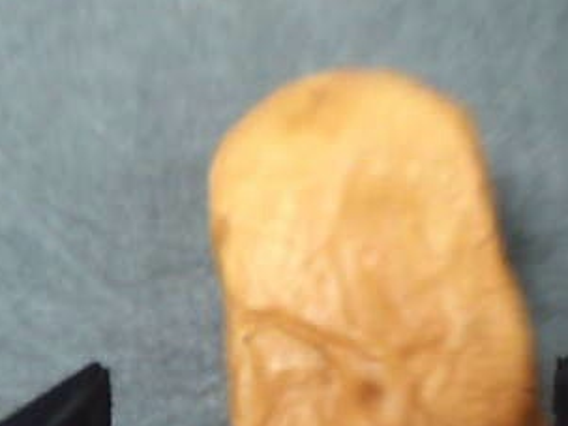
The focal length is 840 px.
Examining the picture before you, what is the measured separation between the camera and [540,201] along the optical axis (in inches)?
6.92

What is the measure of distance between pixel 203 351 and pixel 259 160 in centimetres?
5.0

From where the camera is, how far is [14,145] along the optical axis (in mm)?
173

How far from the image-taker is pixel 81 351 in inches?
6.46

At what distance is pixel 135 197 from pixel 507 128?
8.0cm

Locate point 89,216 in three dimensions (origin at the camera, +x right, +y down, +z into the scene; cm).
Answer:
(-3.9, 0.1, 17.1)

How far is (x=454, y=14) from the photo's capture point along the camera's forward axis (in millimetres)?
186

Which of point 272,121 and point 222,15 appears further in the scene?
point 222,15

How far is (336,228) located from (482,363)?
0.03 meters

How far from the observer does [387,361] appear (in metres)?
0.12

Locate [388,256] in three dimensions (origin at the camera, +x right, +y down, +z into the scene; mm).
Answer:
(16, 6, 125)

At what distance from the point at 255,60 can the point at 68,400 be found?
0.303ft

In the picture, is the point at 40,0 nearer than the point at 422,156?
No

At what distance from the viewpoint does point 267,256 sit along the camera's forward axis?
5.04 inches

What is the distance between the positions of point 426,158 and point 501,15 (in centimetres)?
7.3

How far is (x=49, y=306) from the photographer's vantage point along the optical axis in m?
0.17

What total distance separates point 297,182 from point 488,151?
0.211ft

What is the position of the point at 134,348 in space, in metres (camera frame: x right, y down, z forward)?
(-0.029, 0.026, 0.165)

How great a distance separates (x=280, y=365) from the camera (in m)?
0.12

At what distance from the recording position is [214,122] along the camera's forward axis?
17.7 cm

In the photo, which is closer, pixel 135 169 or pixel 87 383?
pixel 87 383
